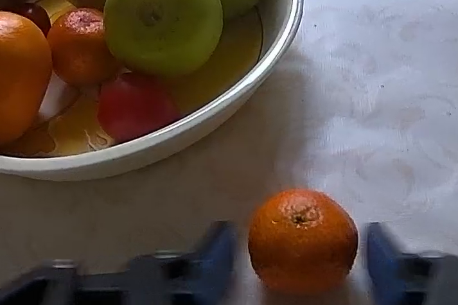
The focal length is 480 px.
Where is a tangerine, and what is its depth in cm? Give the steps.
Position in the image: (301, 241)
Endpoints: (248, 241), (358, 241)
Span in the image = 358 - 248 = 110 px
Real span ~ 3.1 cm
Distance = focal length * real span / span in the image = 480 * 3.1 / 110 = 13.5 cm
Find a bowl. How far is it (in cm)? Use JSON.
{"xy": [280, 9], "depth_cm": 21.9}
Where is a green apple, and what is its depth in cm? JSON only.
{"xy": [162, 9], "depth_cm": 17.8}
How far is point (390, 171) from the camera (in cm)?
19.2
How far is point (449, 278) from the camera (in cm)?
8.5
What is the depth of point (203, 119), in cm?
16.5
